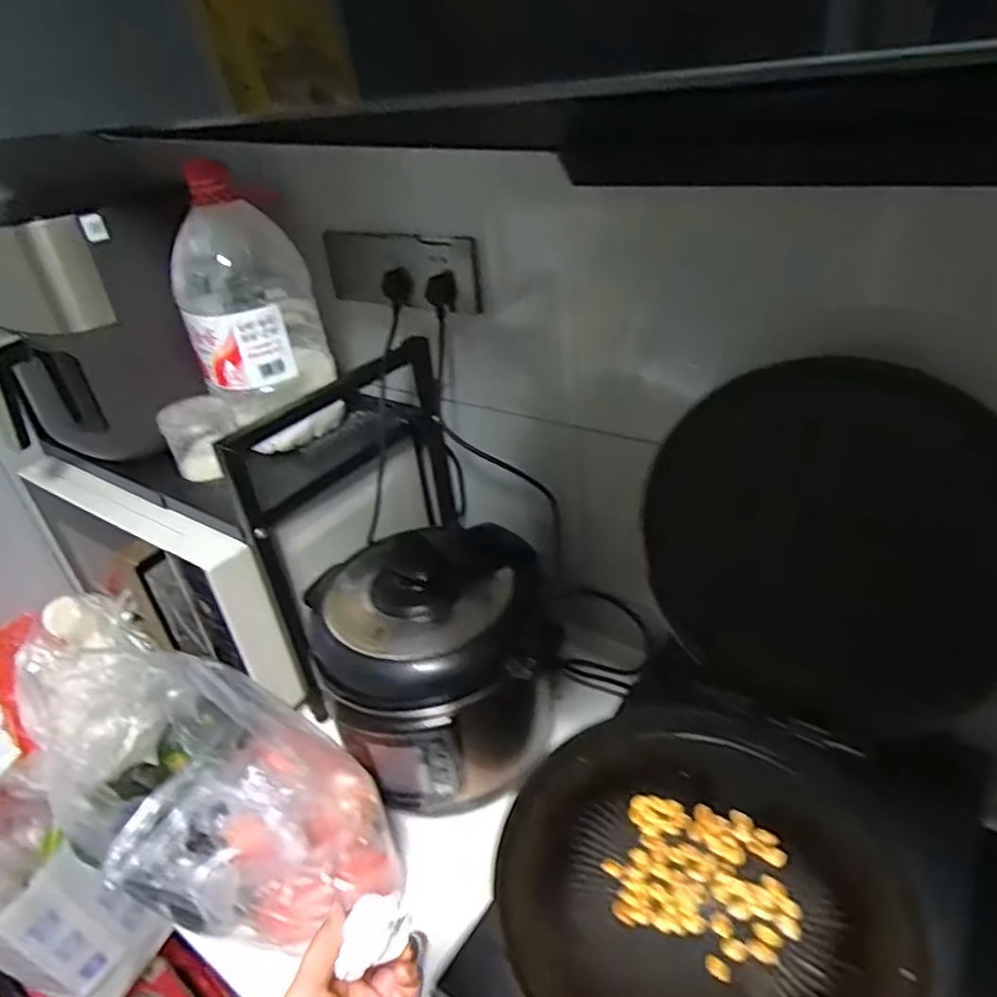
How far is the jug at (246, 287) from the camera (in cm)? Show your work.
Opposite edges: (195, 157), (301, 446)
Real span ≈ 38.5 cm
Span in pixels = √((301 - 195)² + (446 - 157)²) = 308 px
Focal length ≈ 670 px
Distance = focal length · real span / span in pixels = 670 · 38.5 / 308 = 83.8 cm
